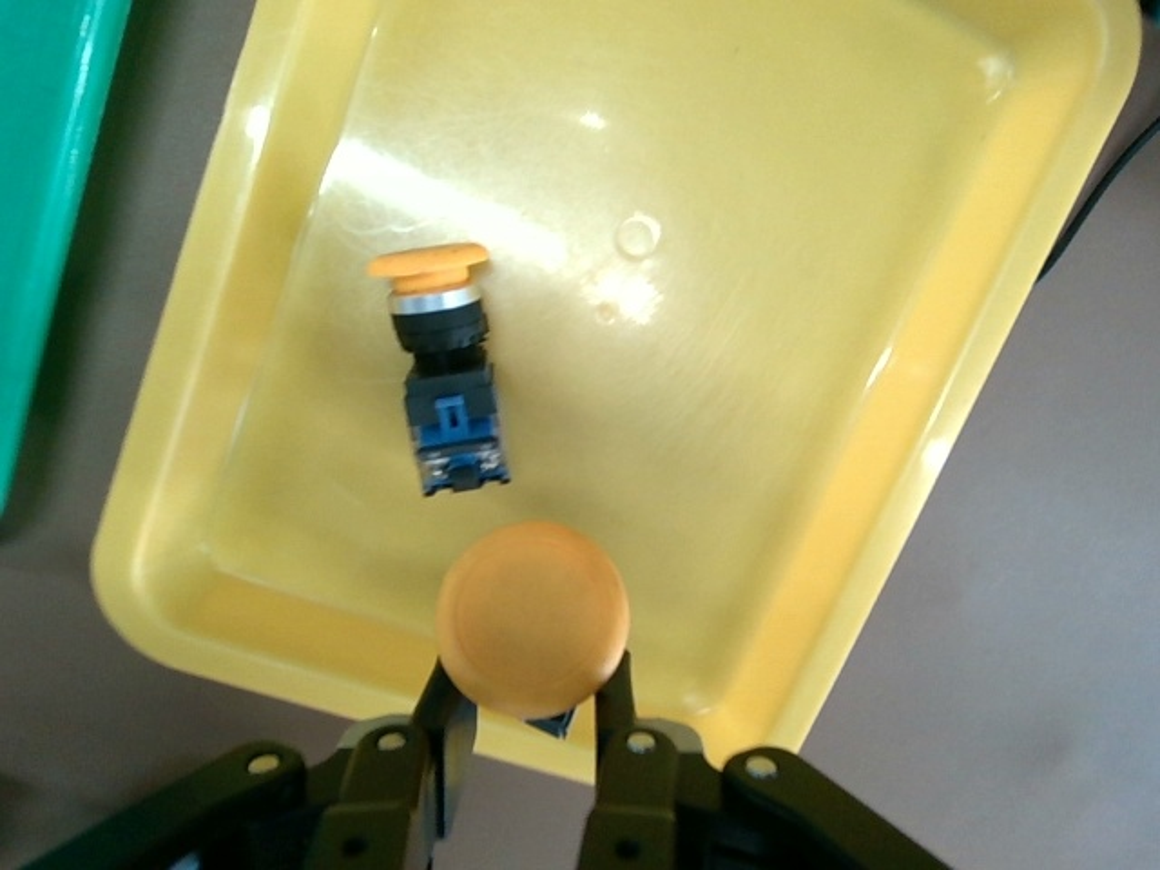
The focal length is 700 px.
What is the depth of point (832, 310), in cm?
26.4
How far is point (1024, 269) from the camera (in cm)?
23.9
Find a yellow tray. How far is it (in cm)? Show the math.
Pixel: (767, 222)
Opposite edges: (172, 292), (979, 386)
Size in the image = √((979 - 172)² + (386 - 292)²) = 812 px
Actual size ≈ 27.0 cm
Distance from the camera = focal length × actual size / size in the image = 700 × 27.0 / 812 = 23.3 cm
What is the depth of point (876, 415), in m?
0.267
